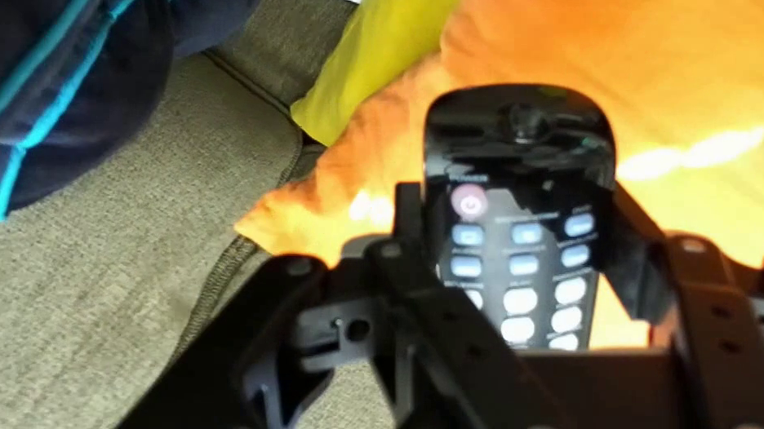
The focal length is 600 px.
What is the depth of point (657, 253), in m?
0.13
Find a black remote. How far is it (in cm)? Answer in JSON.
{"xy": [517, 201], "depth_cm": 14.2}
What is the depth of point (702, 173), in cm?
24.7
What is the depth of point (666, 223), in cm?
26.2
